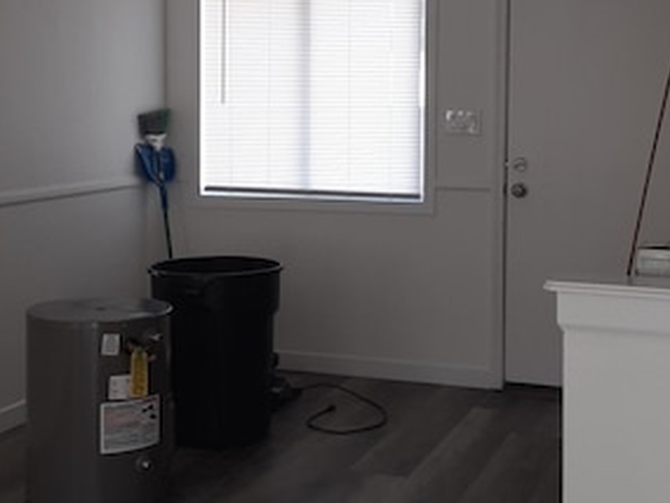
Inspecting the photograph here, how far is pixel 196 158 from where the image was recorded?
585 cm

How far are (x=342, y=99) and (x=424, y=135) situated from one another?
0.46 meters

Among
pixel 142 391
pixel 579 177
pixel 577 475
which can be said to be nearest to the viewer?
pixel 577 475

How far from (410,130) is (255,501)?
2.18 meters

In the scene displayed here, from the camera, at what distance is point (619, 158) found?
5.14 m

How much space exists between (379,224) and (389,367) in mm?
701

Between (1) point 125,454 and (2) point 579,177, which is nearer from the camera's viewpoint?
(1) point 125,454

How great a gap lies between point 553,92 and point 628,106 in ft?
1.13

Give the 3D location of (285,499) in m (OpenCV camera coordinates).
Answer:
(-0.17, 0.85, 4.04)

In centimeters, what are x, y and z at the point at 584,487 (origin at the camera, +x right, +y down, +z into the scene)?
(52, 49, 243)

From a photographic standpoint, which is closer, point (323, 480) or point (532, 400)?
point (323, 480)

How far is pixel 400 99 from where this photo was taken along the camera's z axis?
5515 millimetres

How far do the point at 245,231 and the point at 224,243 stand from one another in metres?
0.14

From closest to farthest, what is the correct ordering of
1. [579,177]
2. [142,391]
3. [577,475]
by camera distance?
[577,475] < [142,391] < [579,177]

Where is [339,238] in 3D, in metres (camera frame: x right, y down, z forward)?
(0.02, -0.07, 5.68)

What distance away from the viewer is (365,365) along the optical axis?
18.7ft

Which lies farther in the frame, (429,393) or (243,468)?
(429,393)

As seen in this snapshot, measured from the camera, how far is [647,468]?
7.83ft

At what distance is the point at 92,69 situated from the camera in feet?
17.1

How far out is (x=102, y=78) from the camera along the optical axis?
17.4ft

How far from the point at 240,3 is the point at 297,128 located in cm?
70

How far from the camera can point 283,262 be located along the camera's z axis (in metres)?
5.80

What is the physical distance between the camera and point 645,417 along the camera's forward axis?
7.80 feet
